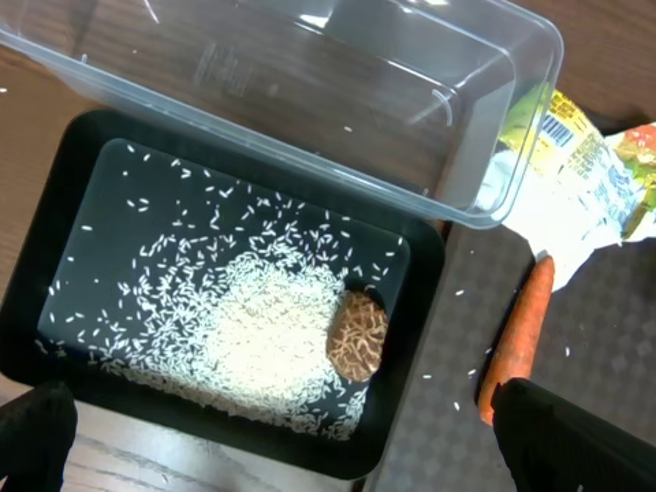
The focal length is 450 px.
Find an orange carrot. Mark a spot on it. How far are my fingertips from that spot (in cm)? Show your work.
Where the fingertips would meet: at (282, 403), depth ≈ 9.5 cm
Orange carrot: at (515, 350), depth ≈ 33.1 cm
Ahead = object depth - fingertip depth = 33.1 - 9.5 = 23.6 cm
Right of the fingertips ≈ 17.3 cm
Down from the fingertips ≈ 4.4 cm
Straight-line distance = √(ahead² + right² + down²) = √(23.6² + 17.3² + 4.4²) = 29.6 cm
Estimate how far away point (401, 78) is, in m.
0.348
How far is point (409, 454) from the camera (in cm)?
34.1
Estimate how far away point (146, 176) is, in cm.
32.8
